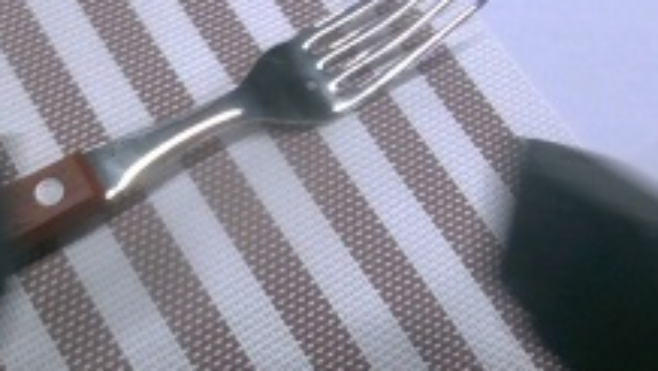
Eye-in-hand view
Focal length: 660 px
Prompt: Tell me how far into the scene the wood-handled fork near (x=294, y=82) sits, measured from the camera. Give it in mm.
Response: 165 millimetres.

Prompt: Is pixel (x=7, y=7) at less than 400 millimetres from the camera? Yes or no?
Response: Yes.

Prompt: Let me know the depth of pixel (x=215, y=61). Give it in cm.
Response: 16.2 centimetres.

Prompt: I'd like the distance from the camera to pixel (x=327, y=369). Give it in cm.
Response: 14.3 centimetres.

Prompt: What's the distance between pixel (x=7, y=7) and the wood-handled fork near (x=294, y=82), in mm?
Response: 72 millimetres.

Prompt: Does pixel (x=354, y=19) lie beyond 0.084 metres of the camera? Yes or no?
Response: Yes.

